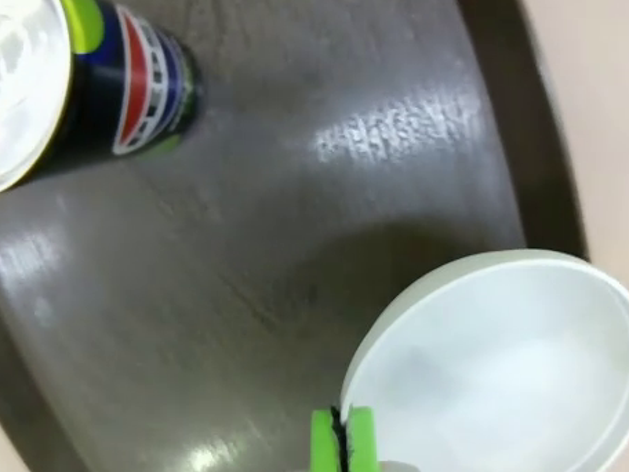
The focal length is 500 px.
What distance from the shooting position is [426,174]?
0.205 metres

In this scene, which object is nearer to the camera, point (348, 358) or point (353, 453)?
point (353, 453)

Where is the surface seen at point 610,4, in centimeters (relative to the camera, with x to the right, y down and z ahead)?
(15.2, -12.0, 20.7)

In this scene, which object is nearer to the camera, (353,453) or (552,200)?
(353,453)

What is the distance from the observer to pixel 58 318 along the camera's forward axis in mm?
209

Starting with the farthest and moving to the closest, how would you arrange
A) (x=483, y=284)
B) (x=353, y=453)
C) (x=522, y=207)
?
(x=522, y=207), (x=483, y=284), (x=353, y=453)

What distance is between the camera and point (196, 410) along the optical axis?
8.85 inches

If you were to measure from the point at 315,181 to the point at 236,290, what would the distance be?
0.058m

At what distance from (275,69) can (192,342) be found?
0.123m

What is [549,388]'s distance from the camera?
0.601 ft

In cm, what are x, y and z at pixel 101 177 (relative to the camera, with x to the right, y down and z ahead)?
(-8.9, -2.5, 19.6)

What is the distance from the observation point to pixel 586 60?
0.211 metres

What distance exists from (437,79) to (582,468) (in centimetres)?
18.0

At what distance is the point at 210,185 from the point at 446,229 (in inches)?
4.04

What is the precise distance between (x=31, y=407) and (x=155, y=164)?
144 millimetres

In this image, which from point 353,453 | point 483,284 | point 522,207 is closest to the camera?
point 353,453

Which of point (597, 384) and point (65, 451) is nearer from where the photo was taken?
point (597, 384)

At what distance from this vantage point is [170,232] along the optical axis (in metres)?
0.203

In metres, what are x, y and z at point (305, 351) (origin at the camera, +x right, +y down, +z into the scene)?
(-0.004, 0.052, 0.223)

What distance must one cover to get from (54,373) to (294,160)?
154 millimetres

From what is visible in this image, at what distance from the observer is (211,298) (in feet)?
0.699

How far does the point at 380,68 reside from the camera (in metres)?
0.193

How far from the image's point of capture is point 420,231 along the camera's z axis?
21.4 cm
